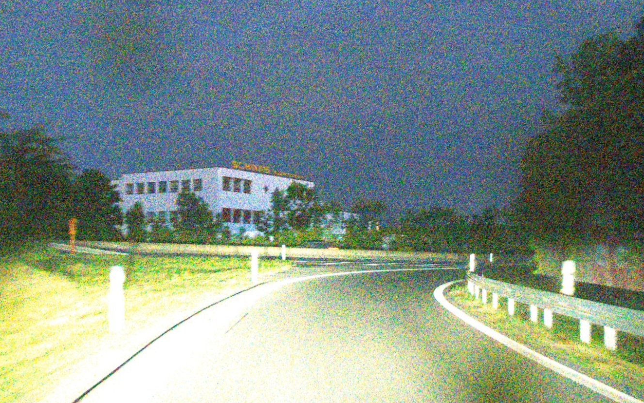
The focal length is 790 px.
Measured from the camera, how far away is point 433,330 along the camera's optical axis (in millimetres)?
14217

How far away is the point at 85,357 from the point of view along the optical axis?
957 centimetres

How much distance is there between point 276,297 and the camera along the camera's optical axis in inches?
789

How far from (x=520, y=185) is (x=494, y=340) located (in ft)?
32.8

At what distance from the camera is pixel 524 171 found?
73.8 ft

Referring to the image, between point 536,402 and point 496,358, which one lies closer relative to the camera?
point 536,402

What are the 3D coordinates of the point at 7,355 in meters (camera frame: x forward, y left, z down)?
(9.57, 3.90, 1.81)

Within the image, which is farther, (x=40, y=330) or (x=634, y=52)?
(x=634, y=52)

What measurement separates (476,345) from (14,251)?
479 inches

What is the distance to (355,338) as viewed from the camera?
12.5 metres

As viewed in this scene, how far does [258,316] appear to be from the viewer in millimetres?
15130

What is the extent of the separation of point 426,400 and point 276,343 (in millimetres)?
4177

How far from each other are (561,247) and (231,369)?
1337 centimetres

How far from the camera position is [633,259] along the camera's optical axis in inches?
592

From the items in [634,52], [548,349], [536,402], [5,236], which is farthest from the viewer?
[634,52]

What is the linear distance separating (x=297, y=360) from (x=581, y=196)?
9943mm

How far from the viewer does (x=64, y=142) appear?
64.4ft

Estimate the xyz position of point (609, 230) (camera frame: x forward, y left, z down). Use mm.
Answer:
(15004, -5412, 518)

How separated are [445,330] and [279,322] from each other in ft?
9.90

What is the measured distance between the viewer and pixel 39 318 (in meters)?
13.7

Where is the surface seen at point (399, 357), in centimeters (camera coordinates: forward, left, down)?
(1049, -103, 198)

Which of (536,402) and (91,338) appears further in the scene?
(91,338)

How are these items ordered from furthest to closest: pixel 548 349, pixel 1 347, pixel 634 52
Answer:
pixel 634 52
pixel 548 349
pixel 1 347
